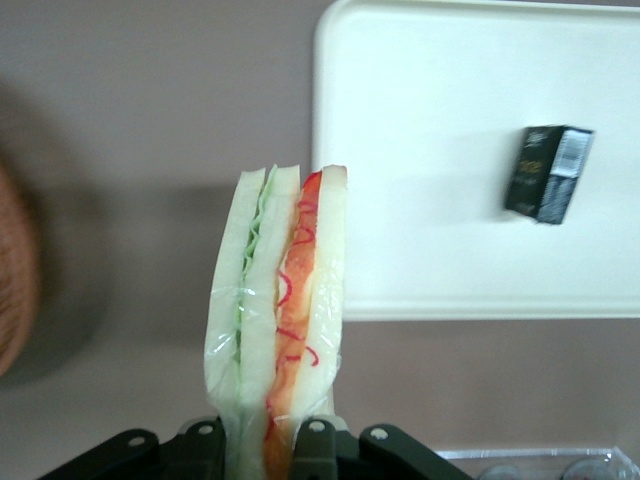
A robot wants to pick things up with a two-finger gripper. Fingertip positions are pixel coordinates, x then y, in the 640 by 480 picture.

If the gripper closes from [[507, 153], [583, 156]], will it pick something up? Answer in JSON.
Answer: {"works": true}

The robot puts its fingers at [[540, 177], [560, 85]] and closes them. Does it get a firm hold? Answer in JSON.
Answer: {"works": false, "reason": "finger_hits_object"}

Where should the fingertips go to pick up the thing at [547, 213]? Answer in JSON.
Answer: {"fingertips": [[529, 227], [560, 119]]}

